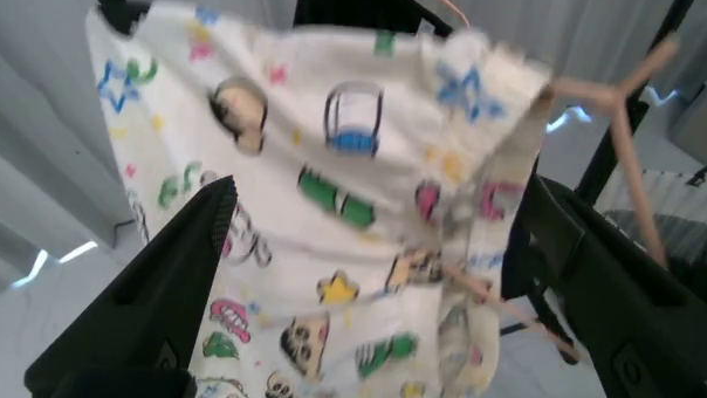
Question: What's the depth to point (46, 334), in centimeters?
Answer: 130.8 centimeters

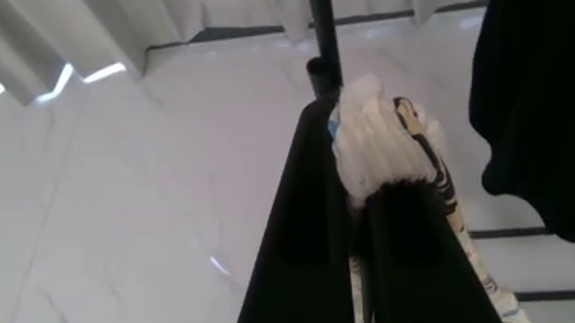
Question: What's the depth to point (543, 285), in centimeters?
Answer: 107.2 centimeters

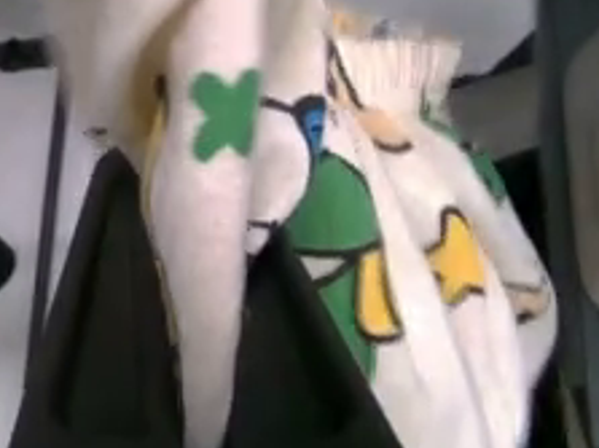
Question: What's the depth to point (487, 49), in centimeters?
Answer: 106.9 centimeters

